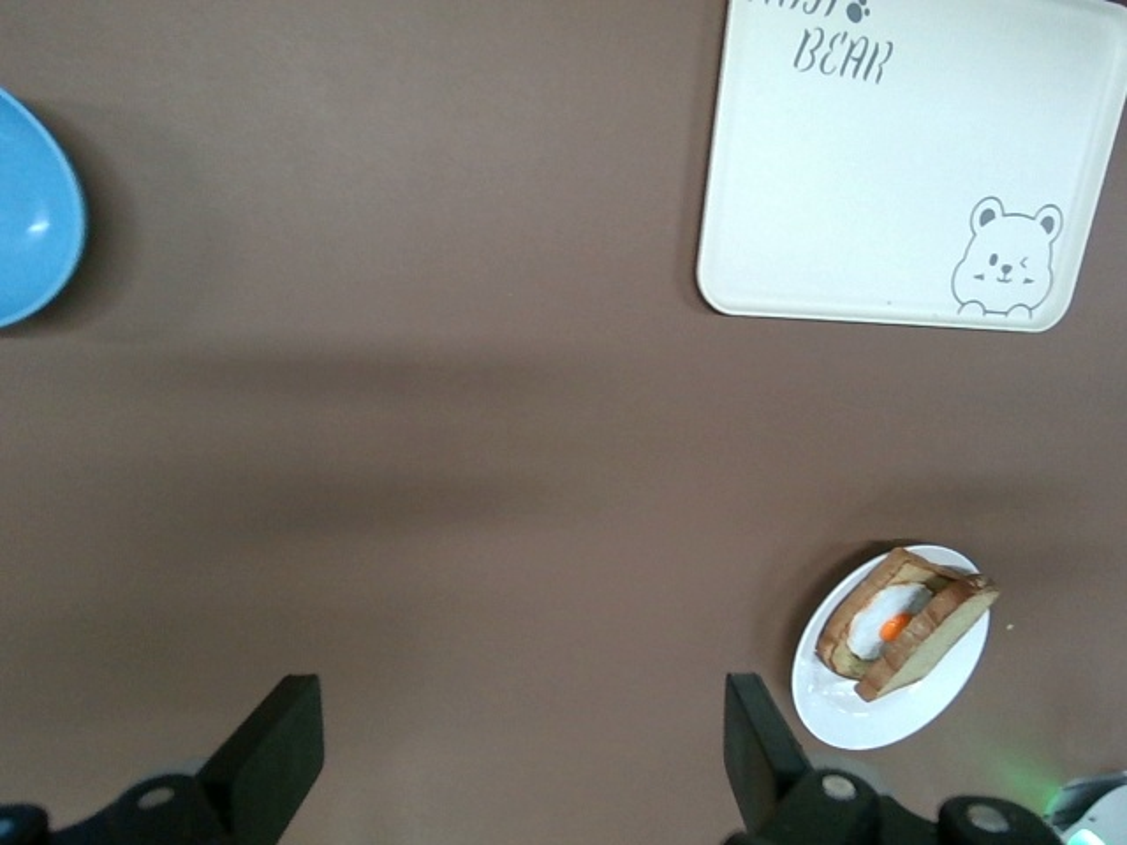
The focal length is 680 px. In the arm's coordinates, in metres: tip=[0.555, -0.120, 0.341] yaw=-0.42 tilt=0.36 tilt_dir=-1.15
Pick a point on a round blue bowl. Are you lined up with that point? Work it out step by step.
Round blue bowl: at (41, 194)
Where the gripper would land: (421, 372)
Gap right in the image ≈ -0.197 m
Gap up in the image ≈ 0.122 m
Image right, in the arm's axes = (cos(yaw), sin(yaw)) = (cos(-0.42), sin(-0.42)) = (0.913, -0.408)
Image up, in the arm's axes = (-sin(yaw), cos(yaw)) = (0.408, 0.913)
Move = gap right × image right + gap up × image up = -0.197 × (0.913, -0.408) + 0.122 × (0.408, 0.913) = (-0.130, 0.192) m
Goal = tip + move = (0.555, -0.120) + (-0.130, 0.192) = (0.425, 0.072) m
Length of the move = √((-0.130)² + 0.192²) = 0.232 m
Lined up (within 0.02 m)? 0.232 ≥ 0.02, so no
